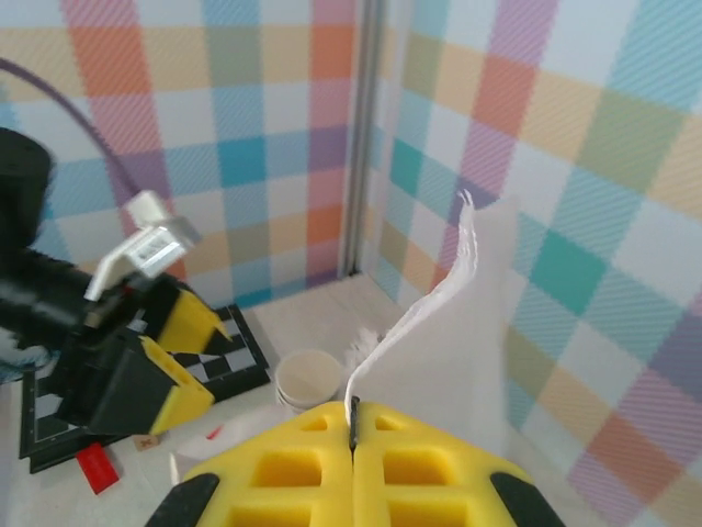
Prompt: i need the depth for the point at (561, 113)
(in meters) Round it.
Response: 0.51 meters

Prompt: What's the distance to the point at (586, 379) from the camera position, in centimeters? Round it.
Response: 57 centimeters

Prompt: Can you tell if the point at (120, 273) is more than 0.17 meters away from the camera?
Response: yes

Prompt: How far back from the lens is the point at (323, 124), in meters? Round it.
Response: 0.81 meters

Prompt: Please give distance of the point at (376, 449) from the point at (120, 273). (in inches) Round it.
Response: 11 inches

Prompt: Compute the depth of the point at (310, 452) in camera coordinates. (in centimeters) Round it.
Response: 7 centimeters

